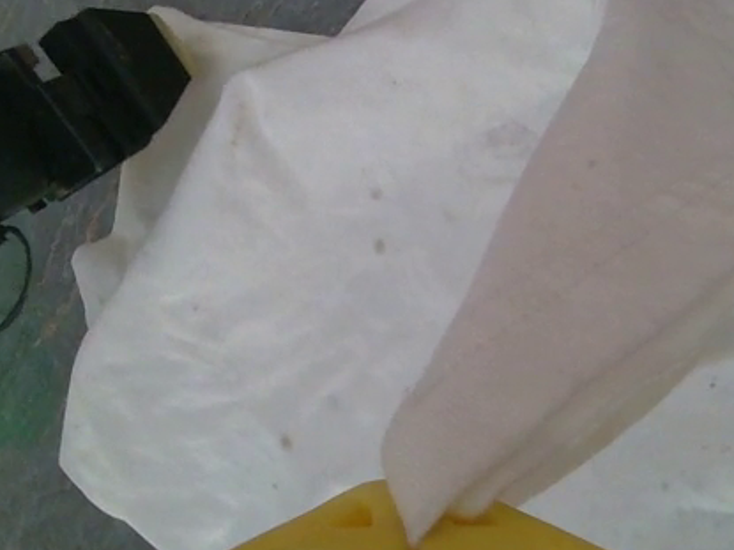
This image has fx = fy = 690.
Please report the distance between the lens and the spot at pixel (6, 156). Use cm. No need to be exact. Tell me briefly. Approximately 30 centimetres.
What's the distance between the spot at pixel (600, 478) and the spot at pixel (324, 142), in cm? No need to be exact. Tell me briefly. They're about 18 centimetres apart.
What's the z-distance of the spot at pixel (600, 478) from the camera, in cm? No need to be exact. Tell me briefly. Roughly 23 centimetres from the viewpoint.
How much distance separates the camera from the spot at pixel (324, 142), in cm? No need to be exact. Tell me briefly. 31 centimetres from the camera.
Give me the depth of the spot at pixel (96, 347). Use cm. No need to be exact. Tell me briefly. Its depth is about 39 centimetres.
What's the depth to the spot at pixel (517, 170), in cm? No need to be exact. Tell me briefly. Looks like 28 centimetres.
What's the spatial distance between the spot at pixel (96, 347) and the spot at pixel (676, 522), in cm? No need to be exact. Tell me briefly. They're about 31 centimetres apart.
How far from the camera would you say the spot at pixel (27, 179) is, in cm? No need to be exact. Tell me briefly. 31 centimetres from the camera.
